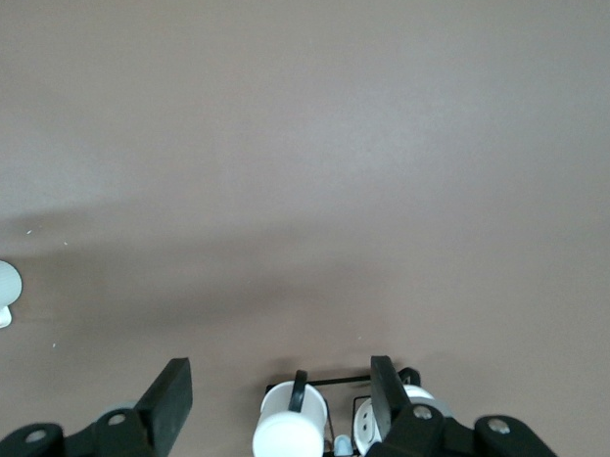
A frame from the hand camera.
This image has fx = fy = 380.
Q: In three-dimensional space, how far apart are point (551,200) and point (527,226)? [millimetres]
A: Around 51 mm, point to point.
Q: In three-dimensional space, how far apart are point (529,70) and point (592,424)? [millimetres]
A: Around 557 mm, point to point.
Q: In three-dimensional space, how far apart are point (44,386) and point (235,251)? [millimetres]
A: Around 404 mm, point to point.
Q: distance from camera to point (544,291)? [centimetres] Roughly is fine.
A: The depth is 57 cm.
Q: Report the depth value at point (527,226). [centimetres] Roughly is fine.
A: Depth: 56 cm.
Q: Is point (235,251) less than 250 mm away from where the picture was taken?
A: No
